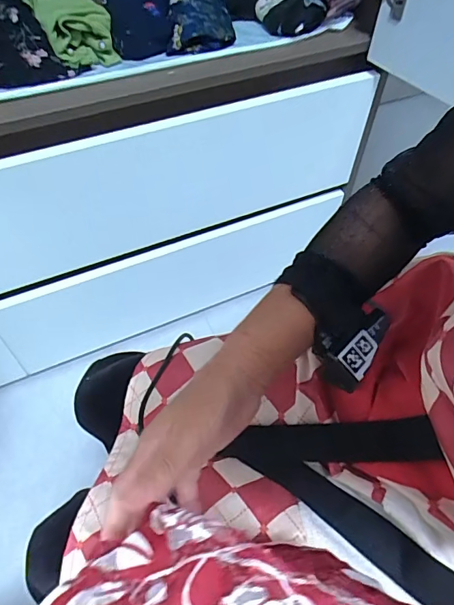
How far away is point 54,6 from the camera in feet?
2.10

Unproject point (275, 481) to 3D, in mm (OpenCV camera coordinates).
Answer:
(42, 156, 402)

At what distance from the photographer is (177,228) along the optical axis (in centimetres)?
83.4

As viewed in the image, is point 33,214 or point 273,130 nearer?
point 33,214

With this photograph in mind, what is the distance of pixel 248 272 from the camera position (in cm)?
104.9

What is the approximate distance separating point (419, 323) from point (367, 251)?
3.88 inches

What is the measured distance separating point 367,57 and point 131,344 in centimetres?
74.8

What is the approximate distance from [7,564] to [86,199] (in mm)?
665

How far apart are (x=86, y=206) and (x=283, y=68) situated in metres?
0.38

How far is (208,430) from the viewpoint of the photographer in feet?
0.90

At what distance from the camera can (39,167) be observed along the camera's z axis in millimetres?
613

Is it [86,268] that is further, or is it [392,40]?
[86,268]

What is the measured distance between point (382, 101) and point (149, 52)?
42.4 cm

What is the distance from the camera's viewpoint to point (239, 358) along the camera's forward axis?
0.30 meters

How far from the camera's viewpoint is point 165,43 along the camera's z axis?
66.3 centimetres

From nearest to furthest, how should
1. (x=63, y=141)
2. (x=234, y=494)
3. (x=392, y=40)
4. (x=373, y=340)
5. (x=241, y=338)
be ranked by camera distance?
(x=241, y=338), (x=373, y=340), (x=234, y=494), (x=63, y=141), (x=392, y=40)

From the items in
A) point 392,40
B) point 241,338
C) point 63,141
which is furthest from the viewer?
point 392,40

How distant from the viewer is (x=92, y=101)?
60.8 centimetres

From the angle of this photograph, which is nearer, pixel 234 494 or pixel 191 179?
pixel 234 494

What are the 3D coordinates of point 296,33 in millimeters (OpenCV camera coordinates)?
(110, -424, 692)

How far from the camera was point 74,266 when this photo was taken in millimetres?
791

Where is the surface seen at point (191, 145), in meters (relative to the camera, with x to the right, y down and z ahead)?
(-0.056, -0.246, 0.694)

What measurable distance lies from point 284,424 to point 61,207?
0.47 metres
